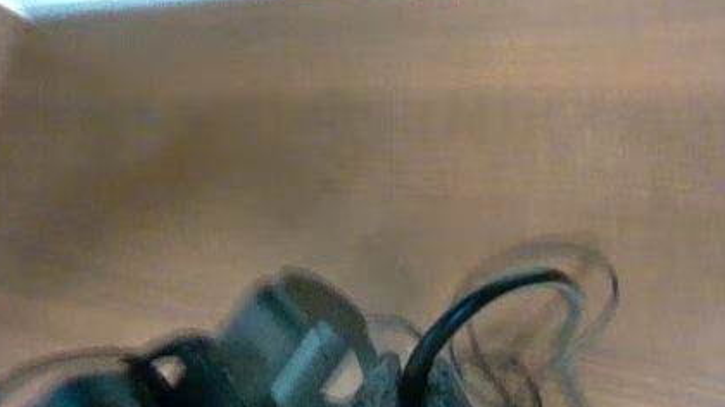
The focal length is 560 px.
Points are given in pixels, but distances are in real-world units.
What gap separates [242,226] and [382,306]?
0.192m

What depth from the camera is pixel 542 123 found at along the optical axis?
19.70 inches

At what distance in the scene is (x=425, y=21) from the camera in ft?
1.924

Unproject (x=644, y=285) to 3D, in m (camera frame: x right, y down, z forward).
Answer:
(0.226, 0.066, 0.430)

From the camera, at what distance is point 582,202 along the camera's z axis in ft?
1.532

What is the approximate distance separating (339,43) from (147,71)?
0.291 metres

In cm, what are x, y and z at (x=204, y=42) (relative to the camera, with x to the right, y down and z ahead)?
(-20.0, -20.7, 73.0)

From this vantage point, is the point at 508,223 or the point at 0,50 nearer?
the point at 508,223

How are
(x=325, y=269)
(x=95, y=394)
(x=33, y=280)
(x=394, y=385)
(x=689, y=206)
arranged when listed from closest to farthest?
(x=394, y=385) < (x=95, y=394) < (x=689, y=206) < (x=325, y=269) < (x=33, y=280)

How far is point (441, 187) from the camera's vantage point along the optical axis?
0.532m

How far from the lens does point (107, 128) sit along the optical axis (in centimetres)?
77.1

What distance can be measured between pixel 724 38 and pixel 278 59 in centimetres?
46.5

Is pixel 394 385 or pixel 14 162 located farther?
pixel 14 162

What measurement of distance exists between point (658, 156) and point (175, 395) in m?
0.398

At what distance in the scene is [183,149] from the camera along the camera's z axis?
700 millimetres

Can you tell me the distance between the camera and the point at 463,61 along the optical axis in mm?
554

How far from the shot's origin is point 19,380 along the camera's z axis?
0.726 meters

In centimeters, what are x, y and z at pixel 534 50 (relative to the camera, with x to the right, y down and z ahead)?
(16.6, -14.8, 52.2)

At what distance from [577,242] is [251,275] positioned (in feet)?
1.098

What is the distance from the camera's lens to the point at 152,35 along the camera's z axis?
78.1 centimetres

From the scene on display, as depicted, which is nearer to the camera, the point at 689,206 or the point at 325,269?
the point at 689,206

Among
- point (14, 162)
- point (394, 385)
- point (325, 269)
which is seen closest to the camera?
point (394, 385)
